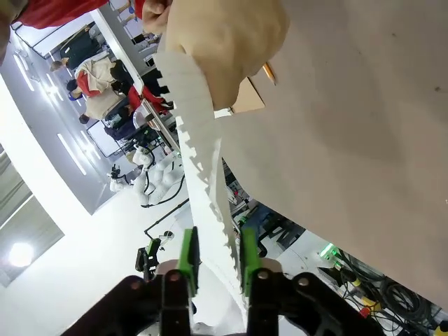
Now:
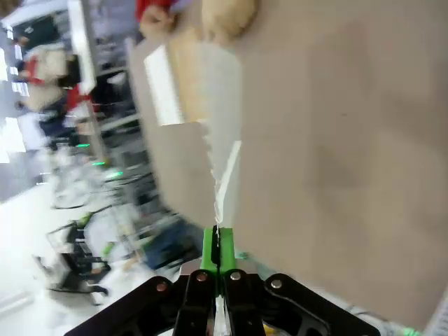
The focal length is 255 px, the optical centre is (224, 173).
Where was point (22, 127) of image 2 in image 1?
[93, 138]
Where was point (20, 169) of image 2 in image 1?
[104, 175]
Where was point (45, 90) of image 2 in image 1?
[103, 98]
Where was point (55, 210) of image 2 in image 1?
[146, 208]
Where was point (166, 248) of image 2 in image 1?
[264, 219]
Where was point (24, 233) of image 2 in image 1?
[120, 235]
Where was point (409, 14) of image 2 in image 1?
out of view
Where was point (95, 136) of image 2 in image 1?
[164, 130]
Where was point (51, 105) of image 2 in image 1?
[114, 110]
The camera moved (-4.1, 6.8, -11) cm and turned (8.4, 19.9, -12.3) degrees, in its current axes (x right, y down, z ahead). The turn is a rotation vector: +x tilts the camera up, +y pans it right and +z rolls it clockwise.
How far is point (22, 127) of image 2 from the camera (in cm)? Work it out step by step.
In image 1: (93, 138)
Lens distortion: too large to triangulate
Depth by eye ~ 319.0 cm
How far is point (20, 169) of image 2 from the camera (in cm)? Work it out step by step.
In image 1: (104, 175)
Lens distortion: too large to triangulate
Depth by eye ~ 326.3 cm
